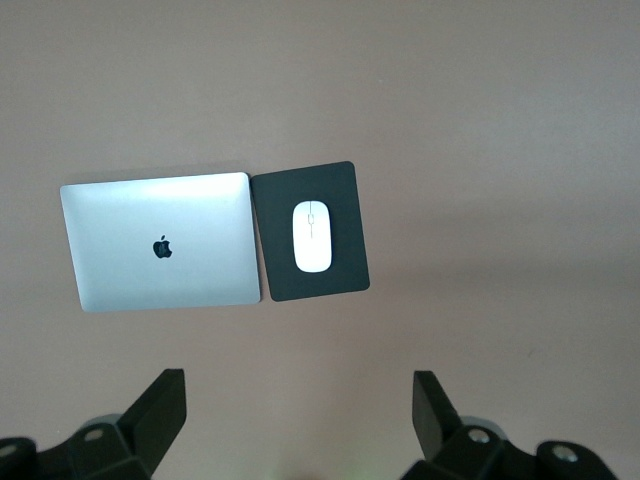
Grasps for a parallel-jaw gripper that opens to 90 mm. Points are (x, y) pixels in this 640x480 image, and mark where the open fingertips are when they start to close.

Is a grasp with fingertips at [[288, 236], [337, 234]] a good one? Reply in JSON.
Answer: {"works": true}

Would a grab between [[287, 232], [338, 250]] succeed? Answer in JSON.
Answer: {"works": true}

